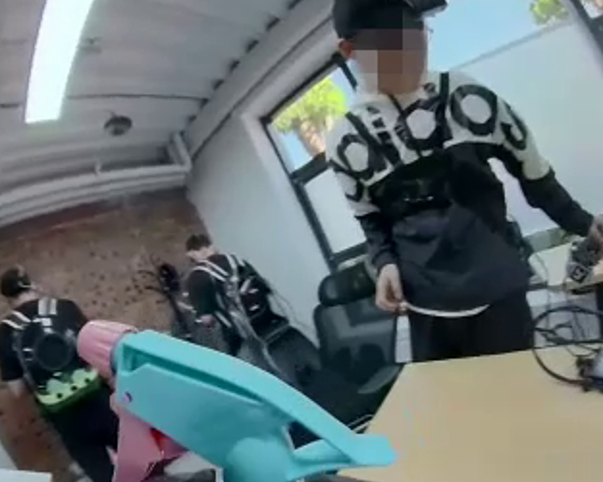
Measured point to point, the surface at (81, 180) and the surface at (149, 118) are 84 centimeters apart.
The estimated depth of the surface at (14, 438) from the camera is 117 centimeters.
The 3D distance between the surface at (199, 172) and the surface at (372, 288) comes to 249 centimeters.
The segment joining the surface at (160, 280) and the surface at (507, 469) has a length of 282 centimeters.
